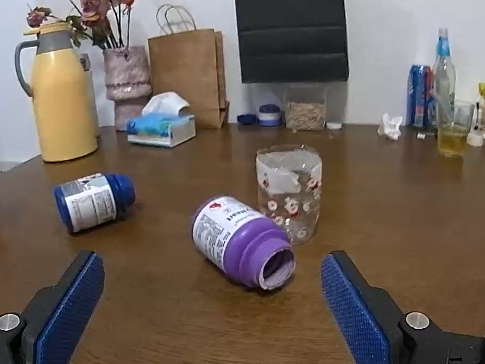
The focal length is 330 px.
1. Estimate the width of the blue-capped bottle: is it above 10cm? Write 1 for yes and 0 for no.
0
2. Would a 2.8cm gap between the fingers be wide enough for the purple cup? Write 1 for yes and 0 for no.
0
3. Which 3D move takes the purple cup at pixel (242, 242) to the blue-capped bottle at pixel (93, 201), stated as camera left/right, up/down and forward/back distances?
Left 16.9cm / up 1.8cm / forward 11.5cm
